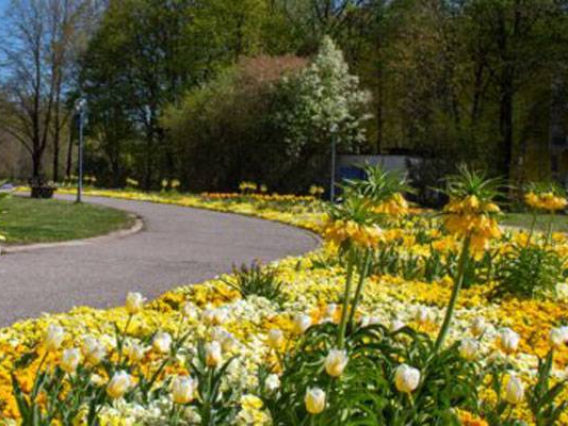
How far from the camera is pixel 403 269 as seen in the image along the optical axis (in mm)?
7150

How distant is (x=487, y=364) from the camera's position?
3.26 meters

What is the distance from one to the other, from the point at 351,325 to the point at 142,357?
93 cm

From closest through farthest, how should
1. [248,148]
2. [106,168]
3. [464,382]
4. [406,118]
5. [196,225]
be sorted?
[464,382], [196,225], [248,148], [406,118], [106,168]

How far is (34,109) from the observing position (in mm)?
42540

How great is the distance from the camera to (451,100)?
116 ft

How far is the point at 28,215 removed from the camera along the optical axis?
1521 cm

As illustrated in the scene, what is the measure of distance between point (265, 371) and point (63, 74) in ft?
139

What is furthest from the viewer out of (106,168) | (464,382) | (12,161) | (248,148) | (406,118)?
(12,161)

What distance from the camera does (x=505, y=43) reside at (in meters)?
34.8

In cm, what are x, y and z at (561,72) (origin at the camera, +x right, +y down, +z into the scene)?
(1348, -686, 3601)

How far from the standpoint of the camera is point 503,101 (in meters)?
35.4

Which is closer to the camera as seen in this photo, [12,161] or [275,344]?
[275,344]

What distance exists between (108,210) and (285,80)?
13.1 metres

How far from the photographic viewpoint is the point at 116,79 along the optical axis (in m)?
40.9

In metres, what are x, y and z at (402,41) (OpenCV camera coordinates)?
(5.94, -8.73, 36.46)

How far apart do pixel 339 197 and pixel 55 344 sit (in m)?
1.20

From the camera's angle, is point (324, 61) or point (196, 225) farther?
point (324, 61)

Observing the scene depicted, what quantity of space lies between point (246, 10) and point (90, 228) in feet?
95.1

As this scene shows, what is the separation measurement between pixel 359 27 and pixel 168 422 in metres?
39.8

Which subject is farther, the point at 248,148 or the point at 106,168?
the point at 106,168

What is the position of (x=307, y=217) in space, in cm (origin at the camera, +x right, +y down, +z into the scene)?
(56, 12, 1734)

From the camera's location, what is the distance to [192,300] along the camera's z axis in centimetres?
544
